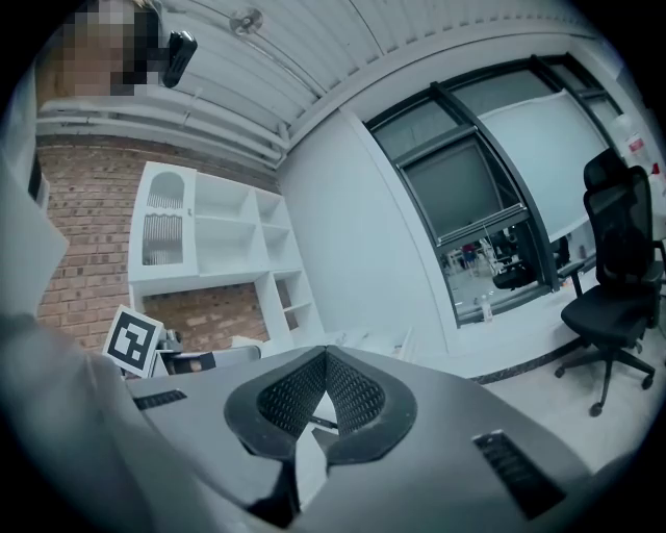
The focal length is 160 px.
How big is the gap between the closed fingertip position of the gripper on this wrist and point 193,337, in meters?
0.987

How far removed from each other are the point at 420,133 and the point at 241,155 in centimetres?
174.8

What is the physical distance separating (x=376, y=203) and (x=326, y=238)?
50.4 centimetres

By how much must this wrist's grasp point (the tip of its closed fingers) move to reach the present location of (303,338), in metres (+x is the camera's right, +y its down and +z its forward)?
(-0.204, 0.469, 0.967)

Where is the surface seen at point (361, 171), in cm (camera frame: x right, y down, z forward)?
(22.9, -75.3, 111.9)

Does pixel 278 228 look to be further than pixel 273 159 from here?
No

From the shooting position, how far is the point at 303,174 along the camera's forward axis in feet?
4.720

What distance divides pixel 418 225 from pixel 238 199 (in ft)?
4.150

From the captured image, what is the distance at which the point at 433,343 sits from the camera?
91.9 centimetres

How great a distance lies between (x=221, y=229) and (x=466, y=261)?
1.809 meters

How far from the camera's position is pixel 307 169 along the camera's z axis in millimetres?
1409

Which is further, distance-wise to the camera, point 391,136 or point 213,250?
point 391,136

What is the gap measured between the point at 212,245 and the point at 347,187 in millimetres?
1064

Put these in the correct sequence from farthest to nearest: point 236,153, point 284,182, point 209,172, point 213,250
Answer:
point 284,182 > point 236,153 > point 209,172 > point 213,250

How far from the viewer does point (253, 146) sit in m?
1.103

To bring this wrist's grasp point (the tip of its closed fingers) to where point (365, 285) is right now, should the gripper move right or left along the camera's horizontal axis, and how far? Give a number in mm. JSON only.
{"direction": "right", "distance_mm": 259}

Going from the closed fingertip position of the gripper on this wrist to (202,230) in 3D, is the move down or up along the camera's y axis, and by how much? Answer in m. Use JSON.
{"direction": "up", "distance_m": 0.261}

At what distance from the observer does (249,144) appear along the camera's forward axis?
3.498 feet

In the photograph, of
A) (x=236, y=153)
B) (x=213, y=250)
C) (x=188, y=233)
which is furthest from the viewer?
(x=236, y=153)

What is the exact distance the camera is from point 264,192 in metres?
1.043

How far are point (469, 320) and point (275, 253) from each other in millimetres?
1726

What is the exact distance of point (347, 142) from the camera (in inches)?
45.70

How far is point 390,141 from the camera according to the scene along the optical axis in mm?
1283

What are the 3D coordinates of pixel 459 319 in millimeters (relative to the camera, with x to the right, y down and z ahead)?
(1107, 456, 1119)

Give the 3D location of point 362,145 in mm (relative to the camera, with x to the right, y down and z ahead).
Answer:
(247, -996, 1091)

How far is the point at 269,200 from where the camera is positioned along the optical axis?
112.6cm

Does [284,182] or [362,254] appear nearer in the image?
[362,254]
